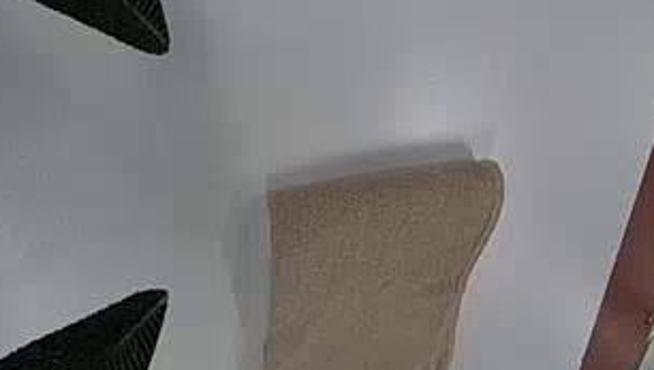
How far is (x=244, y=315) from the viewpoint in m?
0.321

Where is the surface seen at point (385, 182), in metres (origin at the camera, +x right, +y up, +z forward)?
(0.040, 0.002, 0.310)

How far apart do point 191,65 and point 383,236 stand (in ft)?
0.553

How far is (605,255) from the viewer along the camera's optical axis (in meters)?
0.522

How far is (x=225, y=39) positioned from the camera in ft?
0.764

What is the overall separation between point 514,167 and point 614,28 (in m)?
0.136

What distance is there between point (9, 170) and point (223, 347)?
177 millimetres

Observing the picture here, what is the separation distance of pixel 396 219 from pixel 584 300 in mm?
369

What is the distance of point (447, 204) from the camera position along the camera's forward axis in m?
0.332

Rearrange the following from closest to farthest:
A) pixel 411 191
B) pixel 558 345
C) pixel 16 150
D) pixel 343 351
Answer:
pixel 16 150 < pixel 411 191 < pixel 343 351 < pixel 558 345

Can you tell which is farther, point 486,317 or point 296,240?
point 486,317

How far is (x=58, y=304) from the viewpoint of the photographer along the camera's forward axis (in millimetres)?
259

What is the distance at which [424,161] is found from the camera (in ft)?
1.083

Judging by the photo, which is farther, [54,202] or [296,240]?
[296,240]

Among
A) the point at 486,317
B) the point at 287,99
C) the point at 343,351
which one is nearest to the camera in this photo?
the point at 287,99

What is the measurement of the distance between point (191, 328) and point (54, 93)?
16.7 centimetres

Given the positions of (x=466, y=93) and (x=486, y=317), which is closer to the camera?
(x=466, y=93)

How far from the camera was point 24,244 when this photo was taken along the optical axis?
0.779 feet

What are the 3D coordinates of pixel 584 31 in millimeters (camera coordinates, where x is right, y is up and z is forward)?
(198, 118, 339)

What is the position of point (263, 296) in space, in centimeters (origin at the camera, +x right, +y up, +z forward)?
(-4.2, -7.6, 32.1)

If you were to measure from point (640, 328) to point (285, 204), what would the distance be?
3584 mm

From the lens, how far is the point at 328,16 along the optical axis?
249mm

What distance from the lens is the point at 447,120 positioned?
0.321 metres
